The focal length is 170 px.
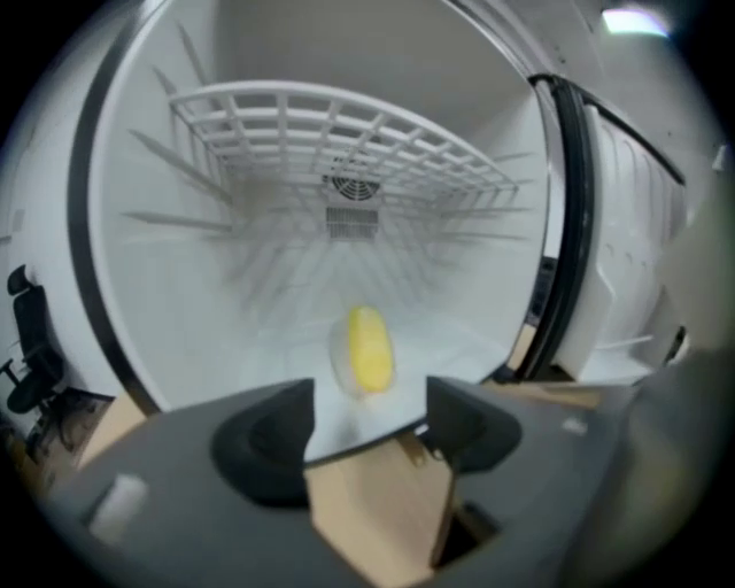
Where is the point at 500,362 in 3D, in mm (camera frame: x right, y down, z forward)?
(199, 105, 218)

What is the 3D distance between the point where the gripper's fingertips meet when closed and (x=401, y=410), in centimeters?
8.4

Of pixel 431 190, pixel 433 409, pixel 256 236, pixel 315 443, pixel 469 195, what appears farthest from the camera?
pixel 431 190

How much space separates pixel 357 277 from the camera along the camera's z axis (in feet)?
0.980

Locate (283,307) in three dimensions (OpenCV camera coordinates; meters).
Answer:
(-0.137, 0.021, 0.257)

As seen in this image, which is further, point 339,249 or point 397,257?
point 397,257

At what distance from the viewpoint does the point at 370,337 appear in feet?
0.637

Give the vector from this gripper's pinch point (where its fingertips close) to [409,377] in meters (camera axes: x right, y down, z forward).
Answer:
(0.040, 0.049, 0.087)

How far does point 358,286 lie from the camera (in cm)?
30.5

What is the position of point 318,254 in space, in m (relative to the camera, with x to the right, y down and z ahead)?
(-0.079, -0.061, 0.258)

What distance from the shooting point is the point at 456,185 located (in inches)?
8.45

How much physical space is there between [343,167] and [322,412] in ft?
0.880

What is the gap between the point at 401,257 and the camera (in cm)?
32.4

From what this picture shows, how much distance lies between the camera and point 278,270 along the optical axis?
23.8cm

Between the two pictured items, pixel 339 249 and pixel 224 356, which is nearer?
pixel 224 356

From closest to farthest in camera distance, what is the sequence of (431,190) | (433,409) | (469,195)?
(433,409), (469,195), (431,190)

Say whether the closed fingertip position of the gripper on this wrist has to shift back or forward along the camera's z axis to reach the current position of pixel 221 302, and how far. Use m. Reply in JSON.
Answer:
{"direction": "forward", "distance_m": 0.026}

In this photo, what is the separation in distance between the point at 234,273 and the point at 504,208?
1.216 ft

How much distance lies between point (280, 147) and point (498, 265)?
1.008 ft

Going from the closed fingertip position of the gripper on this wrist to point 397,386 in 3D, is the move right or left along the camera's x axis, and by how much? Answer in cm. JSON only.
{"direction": "right", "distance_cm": 2.4}

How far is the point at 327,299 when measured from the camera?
0.287 meters

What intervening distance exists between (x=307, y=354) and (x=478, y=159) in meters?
0.309

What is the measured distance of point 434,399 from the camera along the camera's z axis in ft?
0.256

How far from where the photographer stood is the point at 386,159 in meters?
0.152

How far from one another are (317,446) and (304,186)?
0.307 metres

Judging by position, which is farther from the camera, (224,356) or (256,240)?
(256,240)

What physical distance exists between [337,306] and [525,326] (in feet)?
0.988
